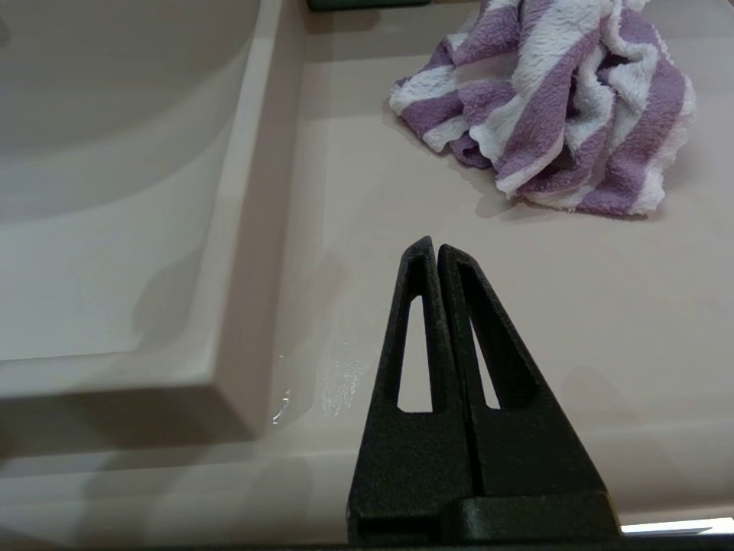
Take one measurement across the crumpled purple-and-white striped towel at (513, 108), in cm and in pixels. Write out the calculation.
Actual size ≈ 17.2 cm
Opposite edges: (391, 108), (694, 108)
Apparent size = 694 - 391 = 303 px
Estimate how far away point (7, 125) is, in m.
0.405
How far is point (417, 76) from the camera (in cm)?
30.0
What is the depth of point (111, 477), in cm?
21.0
